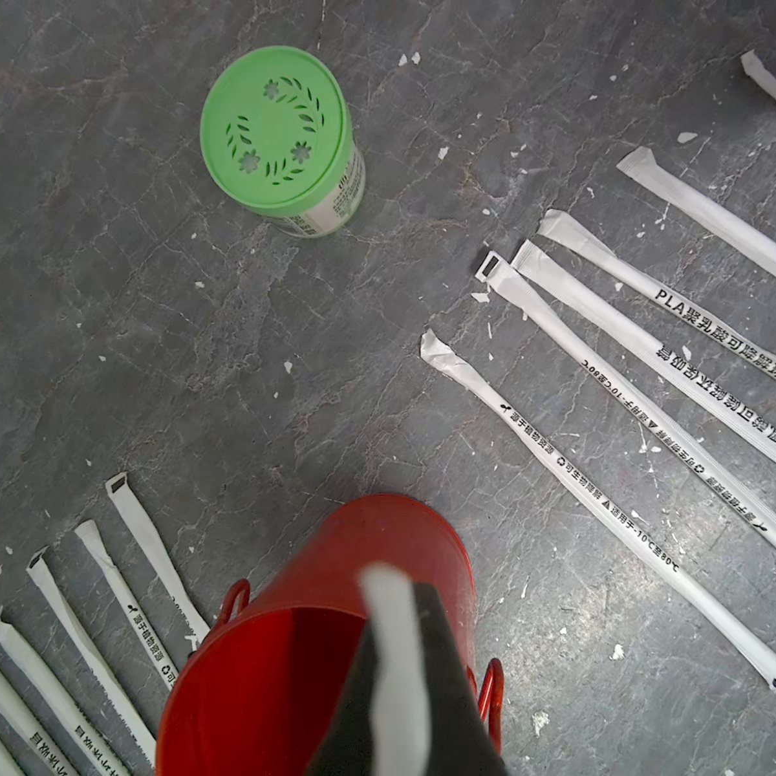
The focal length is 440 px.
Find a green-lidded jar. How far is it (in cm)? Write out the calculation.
Pixel: (284, 160)
Edges: (206, 166), (350, 125)
Span in the image = √((350 − 206)² + (166 − 125)²) = 150 px
True span ≈ 6.8 cm
Distance = focal length × true span / span in the image = 440 × 6.8 / 150 = 19.9 cm
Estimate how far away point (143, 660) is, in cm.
24.9
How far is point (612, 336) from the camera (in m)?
0.218
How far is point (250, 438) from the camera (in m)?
0.243
